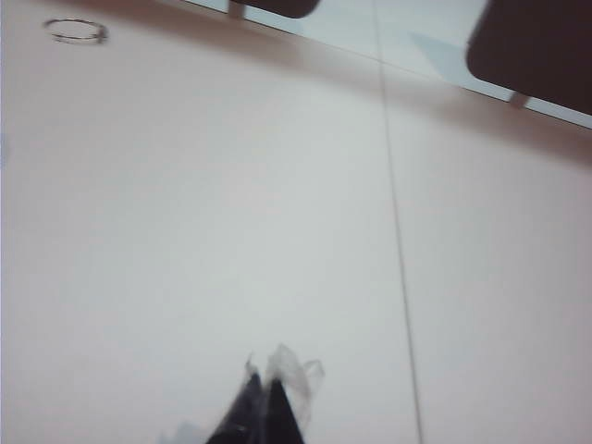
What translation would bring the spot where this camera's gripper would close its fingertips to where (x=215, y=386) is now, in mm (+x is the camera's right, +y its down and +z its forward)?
(-33, 40, 108)

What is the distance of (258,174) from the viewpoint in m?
0.330

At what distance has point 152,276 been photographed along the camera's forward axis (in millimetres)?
238

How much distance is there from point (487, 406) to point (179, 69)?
38.5 centimetres

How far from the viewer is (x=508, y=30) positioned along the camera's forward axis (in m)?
0.521

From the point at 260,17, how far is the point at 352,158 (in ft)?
1.033

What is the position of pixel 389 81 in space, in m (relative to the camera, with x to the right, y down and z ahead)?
(0.110, -0.180, 0.537)

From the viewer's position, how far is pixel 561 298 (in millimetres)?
316

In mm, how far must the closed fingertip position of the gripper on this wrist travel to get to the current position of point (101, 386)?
130

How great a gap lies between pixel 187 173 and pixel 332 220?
0.113 metres

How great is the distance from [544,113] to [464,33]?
0.947 feet

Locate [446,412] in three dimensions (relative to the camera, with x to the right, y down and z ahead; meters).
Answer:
(0.076, 0.100, 0.224)

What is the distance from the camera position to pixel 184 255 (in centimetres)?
25.4

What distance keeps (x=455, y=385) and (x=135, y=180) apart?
240 mm

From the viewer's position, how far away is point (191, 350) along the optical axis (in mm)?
212

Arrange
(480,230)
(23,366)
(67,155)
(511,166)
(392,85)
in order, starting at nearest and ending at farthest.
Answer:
1. (23,366)
2. (67,155)
3. (480,230)
4. (511,166)
5. (392,85)

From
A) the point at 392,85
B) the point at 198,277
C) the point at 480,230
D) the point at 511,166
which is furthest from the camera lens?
the point at 392,85

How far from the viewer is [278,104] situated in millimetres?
420

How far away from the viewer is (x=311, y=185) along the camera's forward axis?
338mm

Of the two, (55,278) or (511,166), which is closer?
(55,278)

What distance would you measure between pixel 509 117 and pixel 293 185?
1.211 feet

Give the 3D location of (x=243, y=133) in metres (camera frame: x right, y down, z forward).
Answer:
(-0.052, -0.078, 0.365)

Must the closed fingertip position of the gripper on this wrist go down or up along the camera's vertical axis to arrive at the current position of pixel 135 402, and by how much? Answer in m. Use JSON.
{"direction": "down", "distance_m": 0.042}

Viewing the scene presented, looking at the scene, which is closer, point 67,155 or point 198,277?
point 198,277

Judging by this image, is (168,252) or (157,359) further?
(168,252)

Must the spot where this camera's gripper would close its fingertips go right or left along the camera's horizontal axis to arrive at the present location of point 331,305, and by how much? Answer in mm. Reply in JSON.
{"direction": "right", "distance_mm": 26}

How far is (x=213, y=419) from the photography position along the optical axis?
192mm
